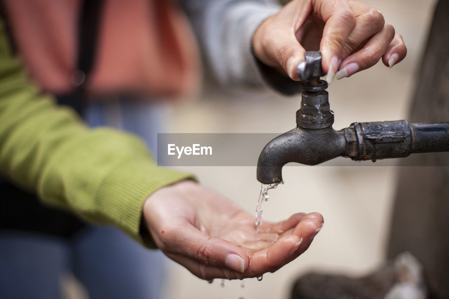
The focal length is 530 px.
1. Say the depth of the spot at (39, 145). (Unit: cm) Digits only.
54.6
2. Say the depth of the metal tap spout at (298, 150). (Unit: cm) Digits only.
43.2
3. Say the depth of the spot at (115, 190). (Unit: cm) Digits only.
49.6
